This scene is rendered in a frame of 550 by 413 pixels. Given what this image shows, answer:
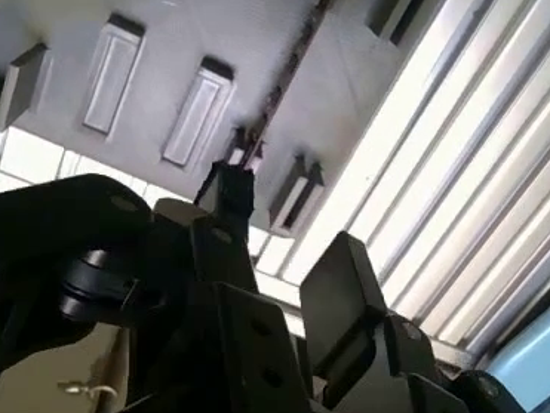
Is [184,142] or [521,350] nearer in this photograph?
[184,142]

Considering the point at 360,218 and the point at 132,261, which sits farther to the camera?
the point at 360,218

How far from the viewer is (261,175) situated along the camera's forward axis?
1.058 ft

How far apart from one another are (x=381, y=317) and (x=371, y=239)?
0.24 metres

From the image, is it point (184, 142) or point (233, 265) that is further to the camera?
point (184, 142)

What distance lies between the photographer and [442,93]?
314 millimetres

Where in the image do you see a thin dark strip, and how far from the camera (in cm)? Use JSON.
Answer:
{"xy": [291, 65], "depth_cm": 29.4}

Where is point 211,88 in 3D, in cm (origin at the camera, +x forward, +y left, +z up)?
(29.3, 3.1, 5.8)

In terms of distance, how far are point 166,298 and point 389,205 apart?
0.25 m

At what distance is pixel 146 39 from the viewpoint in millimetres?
288

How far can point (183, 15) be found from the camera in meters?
0.28

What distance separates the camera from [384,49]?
29.5cm

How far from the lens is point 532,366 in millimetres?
363

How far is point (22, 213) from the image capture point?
0.09 meters

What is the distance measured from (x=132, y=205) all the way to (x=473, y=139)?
261mm

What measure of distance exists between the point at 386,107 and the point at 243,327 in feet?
0.81

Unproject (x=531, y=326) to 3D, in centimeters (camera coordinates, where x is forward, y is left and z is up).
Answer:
(35.9, -15.9, -7.4)

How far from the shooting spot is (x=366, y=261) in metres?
0.14
